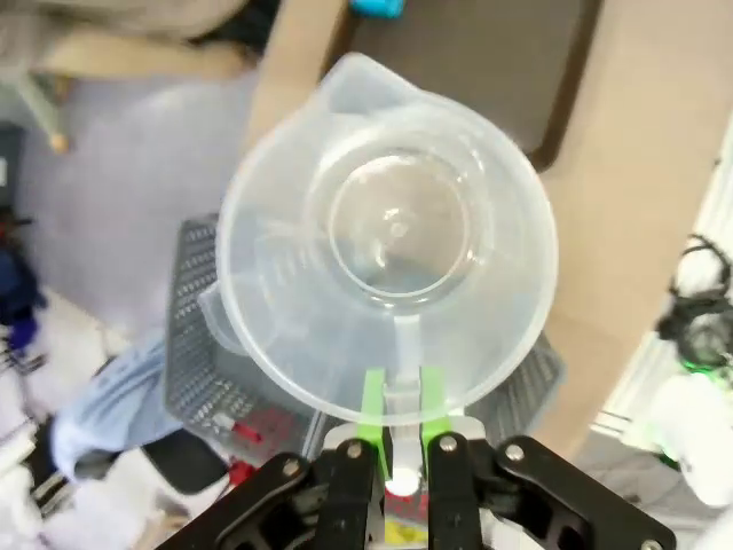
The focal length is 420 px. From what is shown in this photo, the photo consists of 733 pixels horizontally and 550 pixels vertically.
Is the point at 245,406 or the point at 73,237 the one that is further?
the point at 73,237

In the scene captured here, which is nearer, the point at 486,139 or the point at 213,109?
the point at 486,139

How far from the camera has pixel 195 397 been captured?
1.902 feet

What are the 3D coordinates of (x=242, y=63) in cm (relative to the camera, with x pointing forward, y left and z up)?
(60.7, 21.2, 36.3)

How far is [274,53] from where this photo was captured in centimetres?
47.2

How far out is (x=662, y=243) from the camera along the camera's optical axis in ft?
1.421

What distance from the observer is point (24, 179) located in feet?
6.104

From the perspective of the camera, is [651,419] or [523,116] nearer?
[523,116]

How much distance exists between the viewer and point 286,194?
0.131 m

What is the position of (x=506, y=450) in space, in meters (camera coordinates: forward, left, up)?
(0.097, -0.035, -0.043)

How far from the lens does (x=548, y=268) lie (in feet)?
0.341

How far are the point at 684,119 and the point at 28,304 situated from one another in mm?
3145

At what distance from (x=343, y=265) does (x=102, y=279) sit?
7.146ft

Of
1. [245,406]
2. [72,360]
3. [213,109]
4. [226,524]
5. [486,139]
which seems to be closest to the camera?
[226,524]

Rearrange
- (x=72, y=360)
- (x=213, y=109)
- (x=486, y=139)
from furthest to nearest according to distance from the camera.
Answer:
(x=72, y=360)
(x=213, y=109)
(x=486, y=139)

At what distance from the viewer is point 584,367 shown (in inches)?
19.92

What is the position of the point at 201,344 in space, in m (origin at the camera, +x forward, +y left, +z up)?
(0.580, 0.250, -0.093)

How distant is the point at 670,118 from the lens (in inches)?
15.13

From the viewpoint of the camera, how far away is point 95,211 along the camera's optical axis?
176.1 centimetres

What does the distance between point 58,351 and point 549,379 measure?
2905 mm

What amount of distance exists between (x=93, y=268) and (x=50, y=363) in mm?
1094

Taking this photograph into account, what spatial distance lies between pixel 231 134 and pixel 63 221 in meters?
1.243

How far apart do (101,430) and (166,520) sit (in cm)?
173.9
